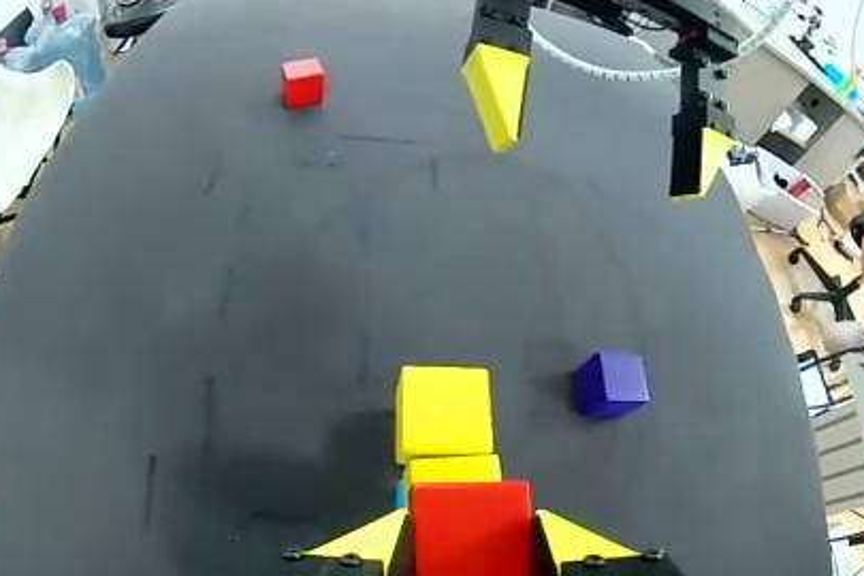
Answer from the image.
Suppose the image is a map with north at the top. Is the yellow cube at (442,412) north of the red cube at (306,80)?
no
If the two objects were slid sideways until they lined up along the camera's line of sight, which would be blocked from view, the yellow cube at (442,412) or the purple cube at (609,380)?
the purple cube
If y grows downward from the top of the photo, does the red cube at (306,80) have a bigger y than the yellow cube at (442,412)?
no
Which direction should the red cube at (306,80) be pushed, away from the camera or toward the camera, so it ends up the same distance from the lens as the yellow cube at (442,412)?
toward the camera
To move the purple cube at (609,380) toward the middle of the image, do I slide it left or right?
left
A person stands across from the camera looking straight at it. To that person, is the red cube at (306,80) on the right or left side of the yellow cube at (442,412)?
right
